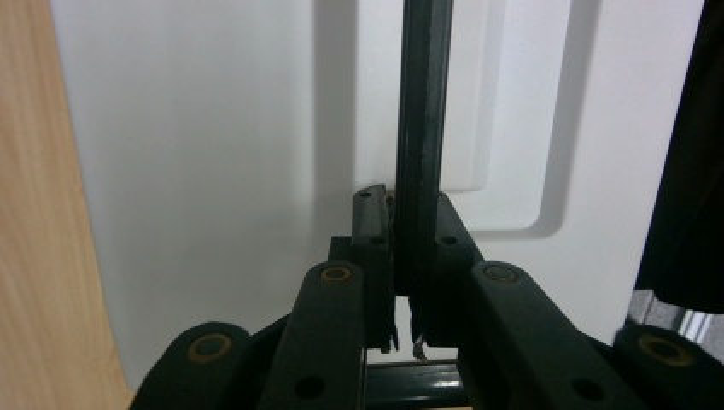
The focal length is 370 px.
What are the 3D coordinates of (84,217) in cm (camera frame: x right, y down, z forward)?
(-23.0, 1.0, 30.5)

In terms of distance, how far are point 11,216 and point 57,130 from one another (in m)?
0.085

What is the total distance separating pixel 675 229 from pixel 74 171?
512 millimetres

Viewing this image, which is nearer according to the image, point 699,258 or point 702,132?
point 702,132

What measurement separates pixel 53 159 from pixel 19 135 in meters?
0.028

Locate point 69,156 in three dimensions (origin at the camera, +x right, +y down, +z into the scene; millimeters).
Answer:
(-228, -38, 286)

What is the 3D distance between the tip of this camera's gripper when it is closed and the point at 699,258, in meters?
0.380

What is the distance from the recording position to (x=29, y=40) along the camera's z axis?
0.262 m

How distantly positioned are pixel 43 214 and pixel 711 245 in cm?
57.5

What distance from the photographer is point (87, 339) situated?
33.8 centimetres

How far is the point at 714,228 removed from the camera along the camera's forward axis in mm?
324

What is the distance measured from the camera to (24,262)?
0.312m

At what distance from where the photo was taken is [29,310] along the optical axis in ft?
1.071

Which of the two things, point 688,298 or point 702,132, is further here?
point 688,298

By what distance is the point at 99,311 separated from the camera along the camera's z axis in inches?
13.02

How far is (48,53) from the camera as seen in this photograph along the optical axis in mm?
265

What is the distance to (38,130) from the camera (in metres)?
0.279

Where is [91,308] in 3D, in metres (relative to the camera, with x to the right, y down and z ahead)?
(-0.243, 0.092, 0.329)

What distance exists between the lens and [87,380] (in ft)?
1.151

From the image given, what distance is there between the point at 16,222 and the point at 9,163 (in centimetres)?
5.0

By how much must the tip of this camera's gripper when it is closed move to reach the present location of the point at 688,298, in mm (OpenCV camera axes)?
(314, 84, 251)

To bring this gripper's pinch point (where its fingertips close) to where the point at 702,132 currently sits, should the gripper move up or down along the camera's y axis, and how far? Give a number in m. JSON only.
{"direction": "up", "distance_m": 0.067}

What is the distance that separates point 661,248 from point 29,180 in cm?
54.4
